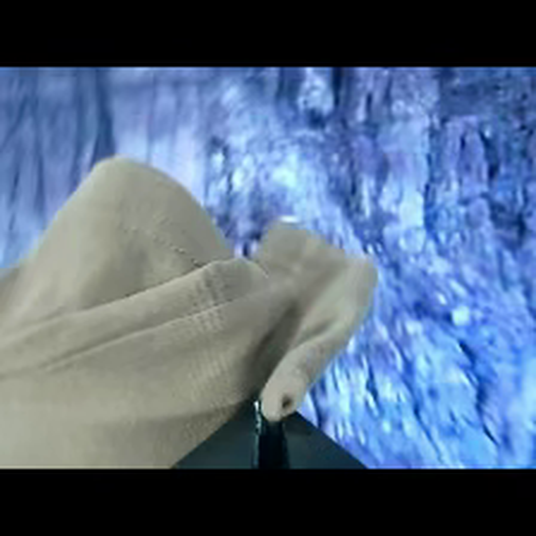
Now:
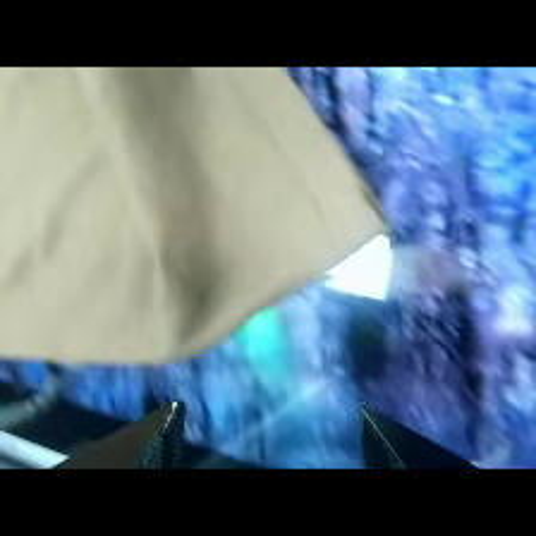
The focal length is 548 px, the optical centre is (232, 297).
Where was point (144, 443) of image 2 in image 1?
on the gripper
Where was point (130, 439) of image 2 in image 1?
on the gripper
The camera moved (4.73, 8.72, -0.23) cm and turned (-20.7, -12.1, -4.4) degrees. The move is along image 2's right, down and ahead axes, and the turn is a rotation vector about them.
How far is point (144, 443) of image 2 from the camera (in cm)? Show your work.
Match in image 1: it moves with the camera, so can't triangulate
Estimated depth ≈ 15.4 cm
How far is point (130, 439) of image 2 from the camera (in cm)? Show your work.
Match in image 1: it moves with the camera, so can't triangulate
Estimated depth ≈ 15.5 cm
